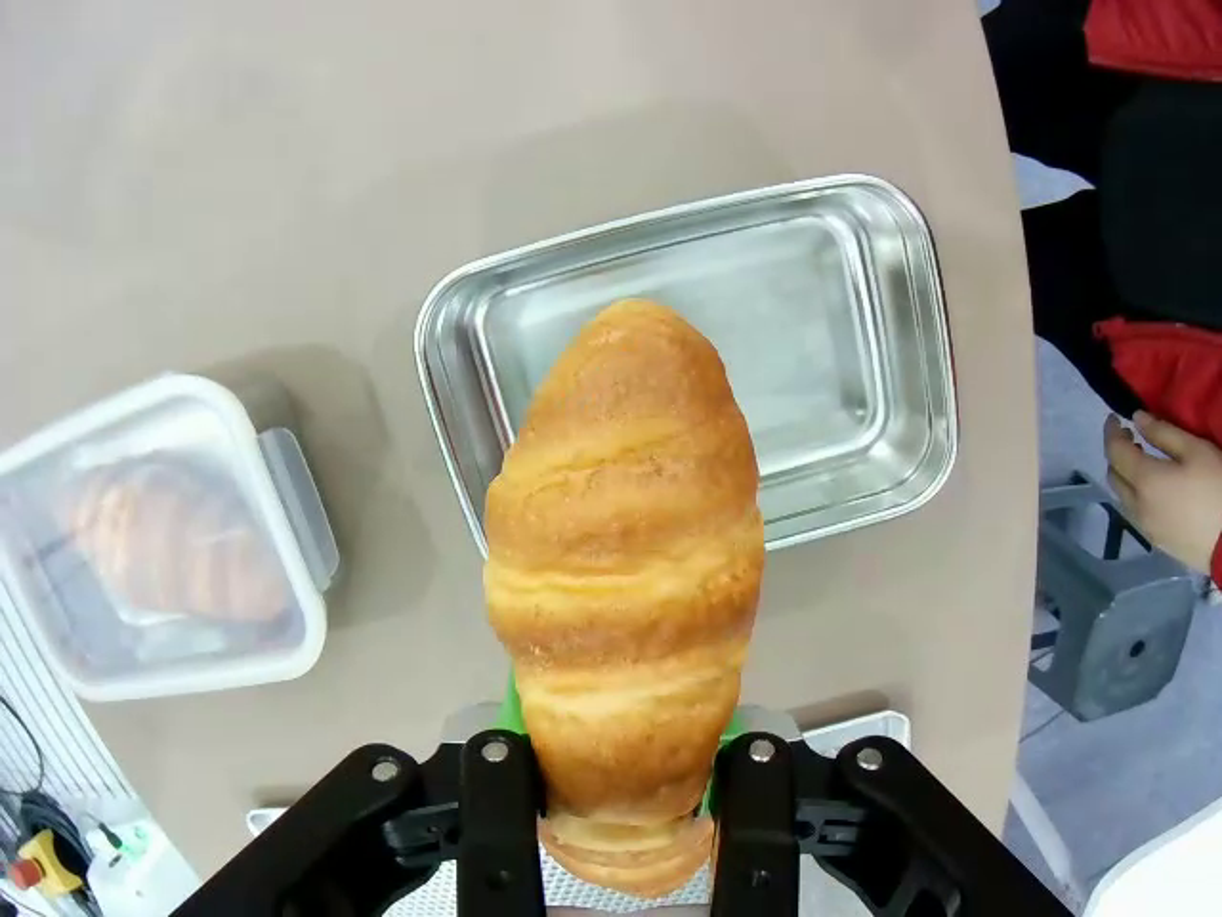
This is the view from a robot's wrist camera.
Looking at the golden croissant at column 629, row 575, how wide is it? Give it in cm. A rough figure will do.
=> 4 cm.
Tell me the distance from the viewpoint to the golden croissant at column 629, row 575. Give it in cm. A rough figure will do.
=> 10 cm.
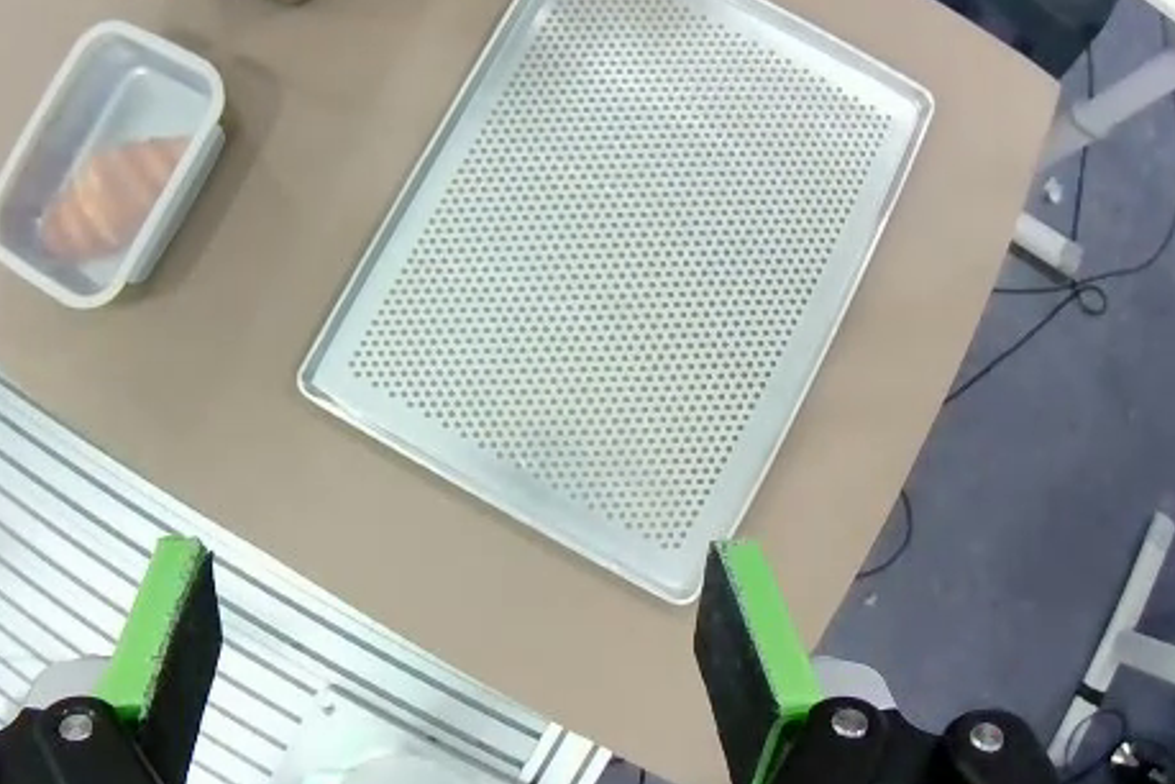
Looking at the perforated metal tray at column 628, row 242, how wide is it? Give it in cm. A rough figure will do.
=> 31 cm.
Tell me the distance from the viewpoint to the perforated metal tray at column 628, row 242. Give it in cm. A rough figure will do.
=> 63 cm.
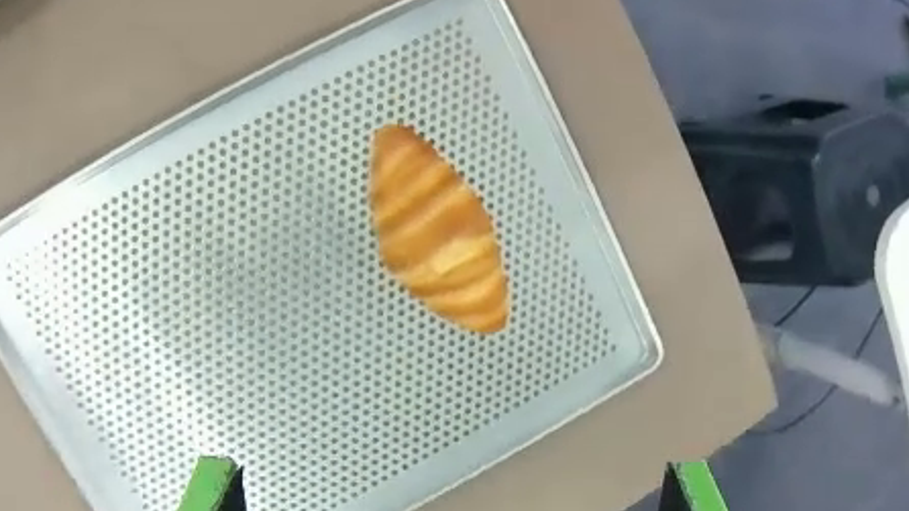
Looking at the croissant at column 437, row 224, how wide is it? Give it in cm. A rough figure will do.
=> 7 cm.
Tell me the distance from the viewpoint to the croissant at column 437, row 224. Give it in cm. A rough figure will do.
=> 44 cm.
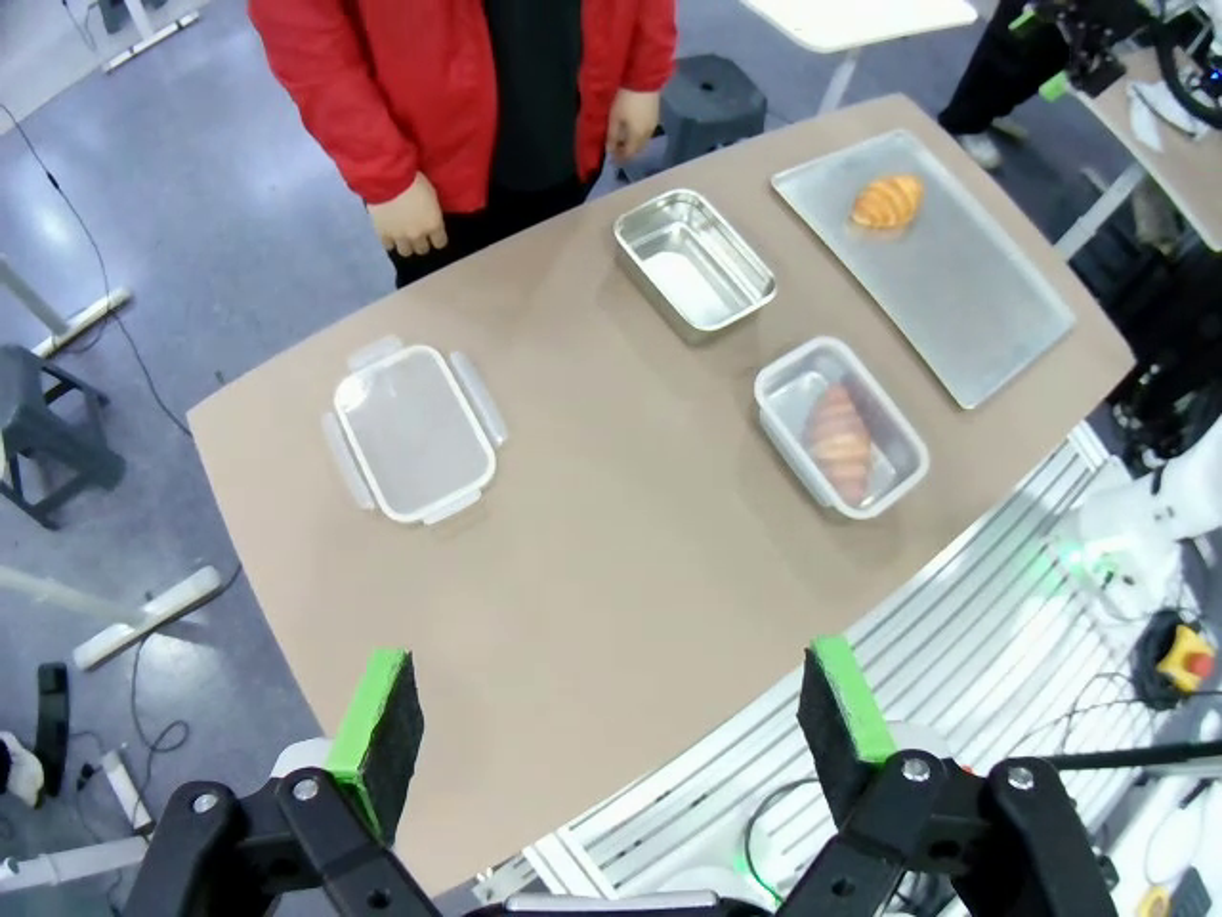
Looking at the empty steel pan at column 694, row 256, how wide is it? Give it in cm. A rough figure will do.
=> 18 cm.
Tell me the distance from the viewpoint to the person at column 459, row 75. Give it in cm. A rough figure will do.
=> 64 cm.
